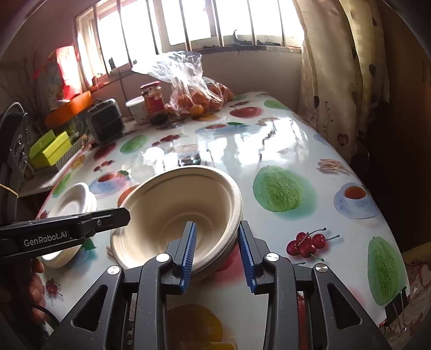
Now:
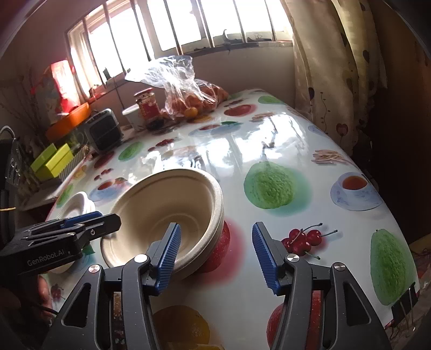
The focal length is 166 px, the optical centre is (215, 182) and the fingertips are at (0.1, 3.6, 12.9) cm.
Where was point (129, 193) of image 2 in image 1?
[142, 189]
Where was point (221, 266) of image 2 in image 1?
[233, 266]
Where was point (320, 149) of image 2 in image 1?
[324, 158]
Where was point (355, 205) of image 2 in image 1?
[355, 214]
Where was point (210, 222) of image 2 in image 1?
[228, 223]
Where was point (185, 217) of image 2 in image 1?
[199, 217]
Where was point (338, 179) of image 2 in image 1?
[340, 188]
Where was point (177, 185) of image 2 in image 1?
[192, 183]
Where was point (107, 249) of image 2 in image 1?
[118, 248]
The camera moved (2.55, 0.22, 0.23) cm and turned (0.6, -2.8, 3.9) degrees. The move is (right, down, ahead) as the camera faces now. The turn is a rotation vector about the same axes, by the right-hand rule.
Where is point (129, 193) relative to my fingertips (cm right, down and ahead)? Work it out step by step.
Same point in image 1: (142, 189)
Lens distortion: too large to triangulate
Depth ≈ 17.2 cm
Right of the camera ≈ -9.8 cm
Down from the camera ≈ 1.2 cm
Offset = (right, down, depth) − fingertips = (-9.8, 1.2, 17.2) − (0.1, 3.6, 12.9) = (-9.9, -2.4, 4.3) cm
If I closed now, would that point be between the fingertips? no
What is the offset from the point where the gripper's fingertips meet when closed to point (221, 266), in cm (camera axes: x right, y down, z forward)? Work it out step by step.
Same point in image 1: (233, 266)
Lens distortion: small
Corrected for the turn = (233, 266) rotated by (-0.6, 2.8, -3.9) degrees = (247, 267)
Disparity in x = 247 − 221 = 26 px
Pixels from centre = 247 − 215 = 32 px
Depth = (focal length × move right − pixels from centre × move ahead) ÷ disparity = (166 × 2.55 − 32 × 0.23) ÷ 26 = (423.3 − 7.36) ÷ 26 = 415.94 ÷ 26 = 16.0 cm
Right of the camera ≈ 0.7 cm
Down from the camera ≈ 8.9 cm
Offset = (right, down, depth) − fingertips = (0.7, 8.9, 16.0) − (0.1, 3.6, 12.9) = (0.6, 5.3, 3.1) cm
If I closed now, would that point be between the fingertips? no
